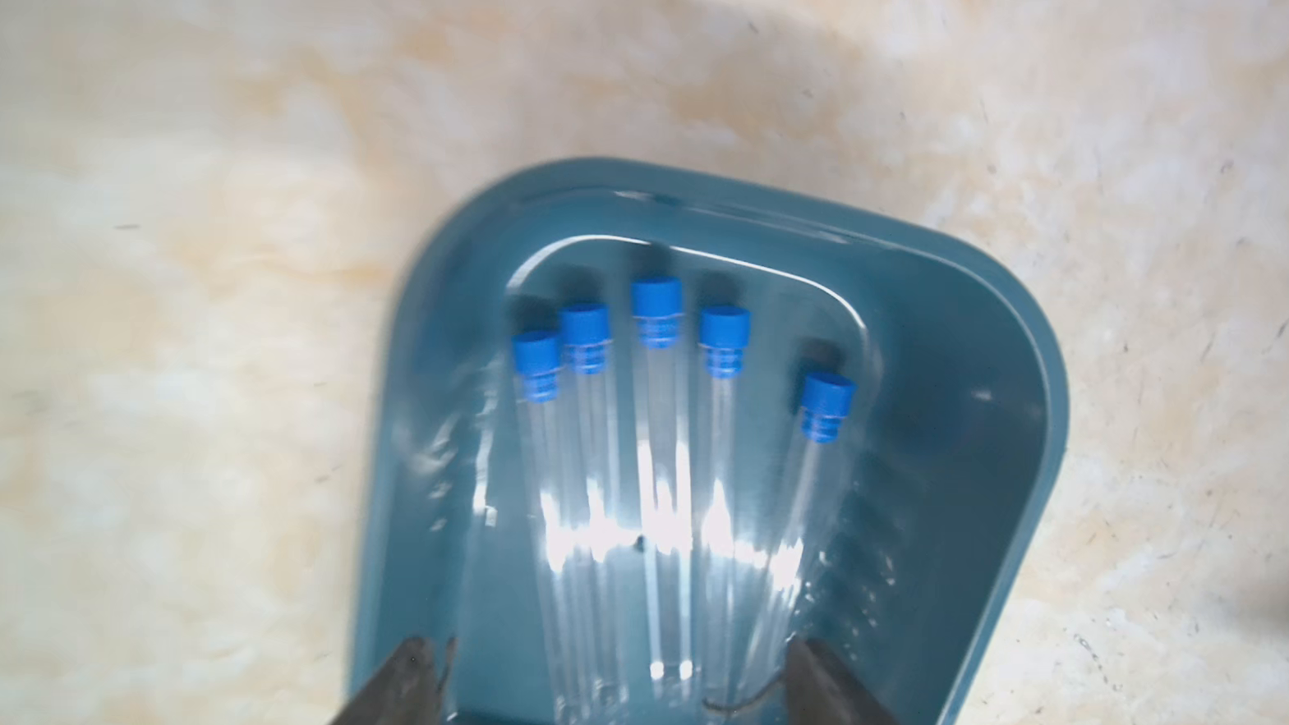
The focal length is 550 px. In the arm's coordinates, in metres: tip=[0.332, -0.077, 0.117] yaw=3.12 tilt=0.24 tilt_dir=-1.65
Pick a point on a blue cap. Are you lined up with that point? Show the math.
Blue cap: at (826, 392)
Going straight down, the gripper lands at: (591, 431)
Error right in the image ~ 0.076 m
Error up in the image ~ 0.016 m
Image right, in the arm's axes = (cos(yaw), sin(yaw)) = (cos(3.12), sin(3.12)) = (-1.000, 0.022)
Image up, in the arm's axes = (-sin(yaw), cos(yaw)) = (-0.022, -1.000)
Move = error right * image right + error up * image up = 0.076 * (-1.000, 0.022) + 0.016 * (-0.022, -1.000) = (-0.076, -0.014) m
Target = tip + move = (0.332, -0.077) + (-0.076, -0.014) = (0.256, -0.091) m
Length of the move = sqrt((-0.076)**2 + (-0.014)**2) = 0.077 m
Lined up (within 0.02 m)? 0.077 >= 0.02, so no
